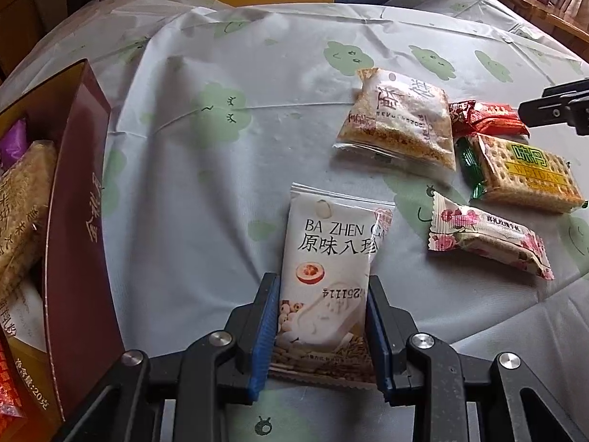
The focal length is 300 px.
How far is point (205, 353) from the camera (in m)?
0.071
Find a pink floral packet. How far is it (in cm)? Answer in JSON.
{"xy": [490, 240], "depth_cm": 13.0}
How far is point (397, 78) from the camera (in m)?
0.193
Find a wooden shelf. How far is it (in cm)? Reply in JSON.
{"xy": [538, 9], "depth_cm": 57.9}
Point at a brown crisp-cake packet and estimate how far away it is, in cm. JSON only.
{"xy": [396, 123], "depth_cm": 16.9}
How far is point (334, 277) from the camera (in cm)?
11.5
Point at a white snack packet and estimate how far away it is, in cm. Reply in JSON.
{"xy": [336, 254], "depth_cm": 12.1}
